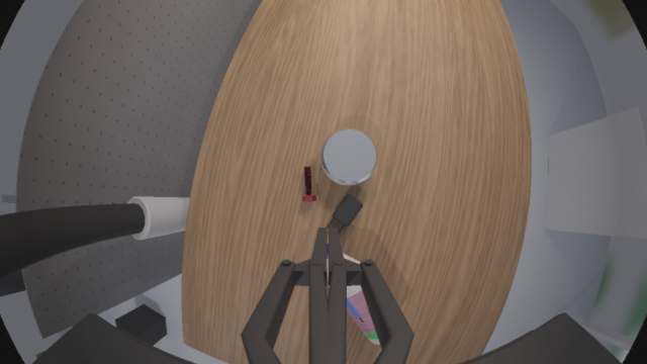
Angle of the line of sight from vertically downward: 4 degrees
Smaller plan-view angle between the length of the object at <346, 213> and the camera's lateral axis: 54 degrees
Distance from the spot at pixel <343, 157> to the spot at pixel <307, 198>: 3 inches
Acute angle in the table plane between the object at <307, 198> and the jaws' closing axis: 87 degrees
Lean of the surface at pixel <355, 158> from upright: 90 degrees
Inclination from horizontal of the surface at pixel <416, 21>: 0 degrees
